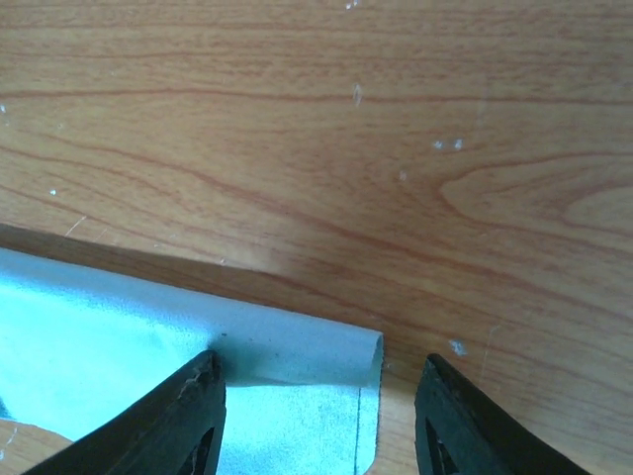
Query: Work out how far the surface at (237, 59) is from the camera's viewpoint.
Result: 94 mm
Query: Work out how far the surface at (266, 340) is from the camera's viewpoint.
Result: 91 mm
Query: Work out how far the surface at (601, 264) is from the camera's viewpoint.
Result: 82 mm
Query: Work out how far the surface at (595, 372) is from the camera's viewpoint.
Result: 87 mm
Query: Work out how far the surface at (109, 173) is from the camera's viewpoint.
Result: 109 mm
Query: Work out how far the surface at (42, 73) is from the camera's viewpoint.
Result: 109 mm
